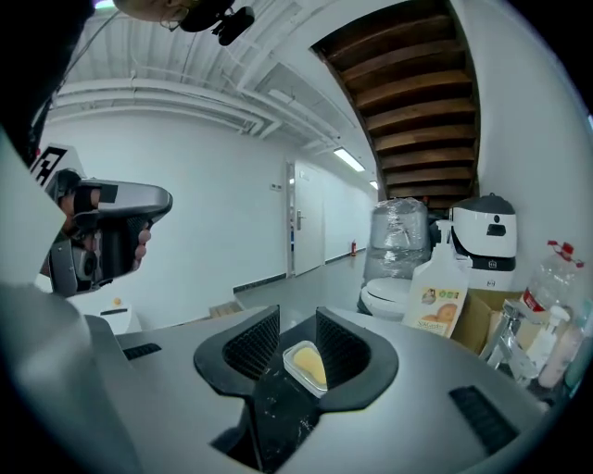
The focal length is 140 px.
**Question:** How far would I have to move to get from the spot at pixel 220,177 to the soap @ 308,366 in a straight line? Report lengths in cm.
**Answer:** Estimated: 191.9 cm.

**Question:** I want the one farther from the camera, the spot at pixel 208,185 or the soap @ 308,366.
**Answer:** The spot at pixel 208,185 is more distant.

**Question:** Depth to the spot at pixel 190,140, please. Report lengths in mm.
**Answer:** About 1215 mm from the camera.

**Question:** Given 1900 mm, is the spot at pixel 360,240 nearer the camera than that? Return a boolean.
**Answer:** False

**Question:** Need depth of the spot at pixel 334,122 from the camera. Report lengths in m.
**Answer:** Depth: 1.811 m.

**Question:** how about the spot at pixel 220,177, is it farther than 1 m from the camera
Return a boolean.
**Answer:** True

